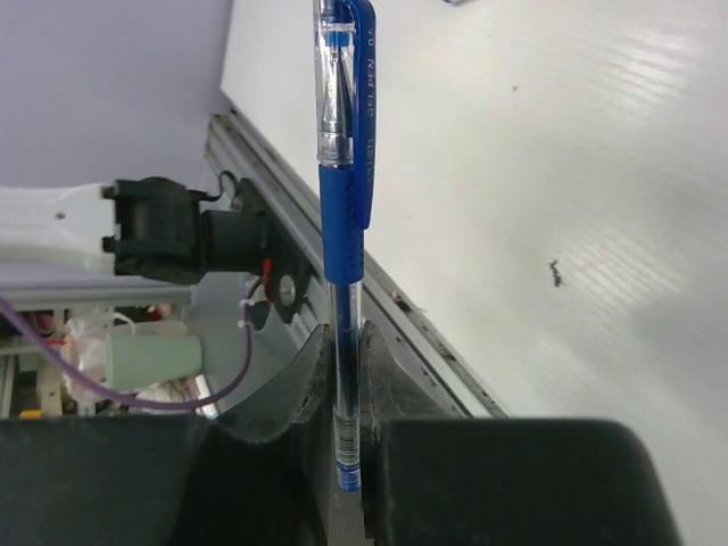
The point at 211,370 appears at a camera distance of 67 centimeters.
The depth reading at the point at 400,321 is 29 centimeters.
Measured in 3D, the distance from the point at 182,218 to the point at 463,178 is 25 centimeters.
